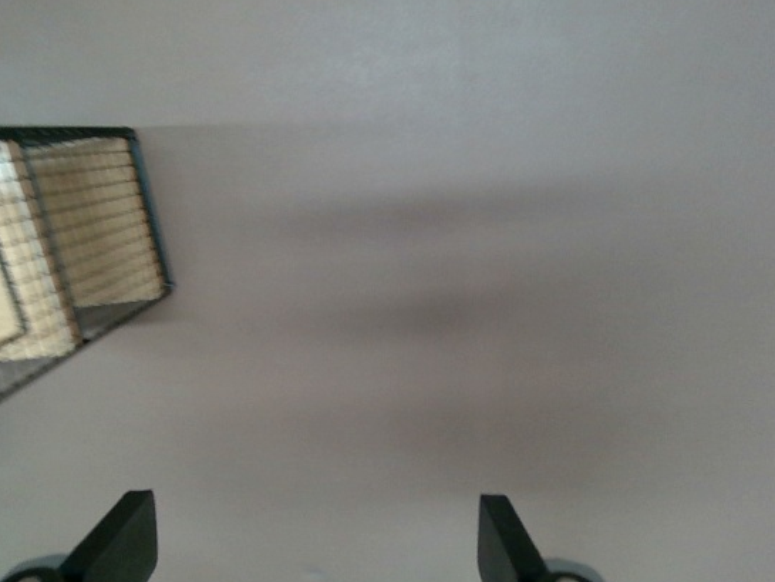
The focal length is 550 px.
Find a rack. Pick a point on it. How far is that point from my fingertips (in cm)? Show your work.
Where the fingertips would meet: at (322, 508), depth ≈ 16.4 cm
Rack: at (44, 248), depth ≈ 38.2 cm
Forward = object depth - fingertip depth = 38.2 - 16.4 = 21.8 cm
Right of the fingertips ≈ -20.9 cm
Down from the fingertips ≈ -10.2 cm
Distance = √(forward² + right² + down²) = √(21.8² + (-20.9)² + (-10.2)²) = 31.9 cm
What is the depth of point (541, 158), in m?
0.456
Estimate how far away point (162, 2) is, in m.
0.461
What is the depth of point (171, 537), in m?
0.650
